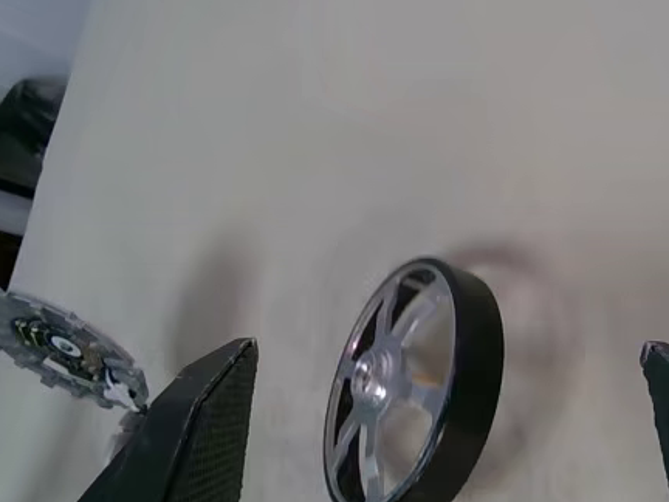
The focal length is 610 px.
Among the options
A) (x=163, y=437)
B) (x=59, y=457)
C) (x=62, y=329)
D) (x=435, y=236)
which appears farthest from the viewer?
(x=59, y=457)

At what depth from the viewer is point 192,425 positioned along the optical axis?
0.257ft

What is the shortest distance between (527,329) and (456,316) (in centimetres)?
3.7

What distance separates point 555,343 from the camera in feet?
0.525

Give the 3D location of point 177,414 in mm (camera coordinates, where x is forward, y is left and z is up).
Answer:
(80, 20, -21)

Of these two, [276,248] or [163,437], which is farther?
[276,248]

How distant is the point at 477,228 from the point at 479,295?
1.84 inches

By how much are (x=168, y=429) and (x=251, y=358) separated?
2.7 cm

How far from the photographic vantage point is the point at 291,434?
247 millimetres

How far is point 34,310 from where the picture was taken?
0.901 feet

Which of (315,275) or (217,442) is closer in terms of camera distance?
(217,442)

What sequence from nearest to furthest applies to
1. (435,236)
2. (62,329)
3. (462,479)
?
1. (462,479)
2. (435,236)
3. (62,329)

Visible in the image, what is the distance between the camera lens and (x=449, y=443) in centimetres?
13.9

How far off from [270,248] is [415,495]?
0.573ft

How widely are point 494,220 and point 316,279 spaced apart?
9.3 centimetres

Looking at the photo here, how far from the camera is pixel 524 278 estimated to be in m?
0.176

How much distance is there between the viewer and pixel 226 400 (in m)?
0.089

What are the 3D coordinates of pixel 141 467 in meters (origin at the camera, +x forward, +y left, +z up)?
(0.072, 0.022, -0.025)

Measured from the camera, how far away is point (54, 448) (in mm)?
458

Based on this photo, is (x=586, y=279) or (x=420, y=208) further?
(x=420, y=208)

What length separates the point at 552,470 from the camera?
0.152 meters

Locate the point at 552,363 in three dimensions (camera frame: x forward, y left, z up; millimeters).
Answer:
(160, -58, -30)
